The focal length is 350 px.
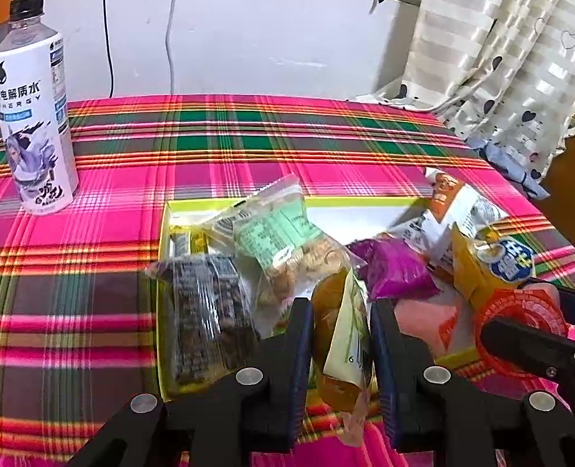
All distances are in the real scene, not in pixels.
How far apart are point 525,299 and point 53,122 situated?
0.329 meters

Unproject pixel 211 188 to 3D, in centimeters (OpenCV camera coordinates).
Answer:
(-7.3, -4.2, 32.5)

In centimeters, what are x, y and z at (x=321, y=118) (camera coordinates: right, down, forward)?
(4.7, -16.9, 49.0)

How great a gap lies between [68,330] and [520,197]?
0.544 metres

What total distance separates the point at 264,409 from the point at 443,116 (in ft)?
2.852

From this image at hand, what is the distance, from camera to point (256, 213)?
0.221 meters

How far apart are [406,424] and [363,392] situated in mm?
37

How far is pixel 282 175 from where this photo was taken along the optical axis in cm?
35.8

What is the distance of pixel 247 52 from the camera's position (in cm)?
64.0

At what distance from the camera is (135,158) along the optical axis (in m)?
0.347

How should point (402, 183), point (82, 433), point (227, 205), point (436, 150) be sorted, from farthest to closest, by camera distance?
1. point (436, 150)
2. point (402, 183)
3. point (227, 205)
4. point (82, 433)

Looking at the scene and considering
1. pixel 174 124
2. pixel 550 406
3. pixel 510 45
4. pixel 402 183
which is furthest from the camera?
pixel 510 45

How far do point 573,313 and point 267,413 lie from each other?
0.161m

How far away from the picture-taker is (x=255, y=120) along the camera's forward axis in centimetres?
45.2

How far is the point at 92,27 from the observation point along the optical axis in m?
0.517

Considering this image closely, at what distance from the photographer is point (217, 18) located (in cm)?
57.7

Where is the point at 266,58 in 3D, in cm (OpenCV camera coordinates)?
(-5.3, -36.0, 65.6)

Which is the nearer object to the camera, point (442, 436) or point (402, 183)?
point (442, 436)

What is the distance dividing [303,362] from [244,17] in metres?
0.680

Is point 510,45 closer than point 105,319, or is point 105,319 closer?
point 105,319

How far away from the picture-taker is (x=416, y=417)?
0.066 m

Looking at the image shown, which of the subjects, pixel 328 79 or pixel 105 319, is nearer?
pixel 105 319

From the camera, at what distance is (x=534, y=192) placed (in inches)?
28.67
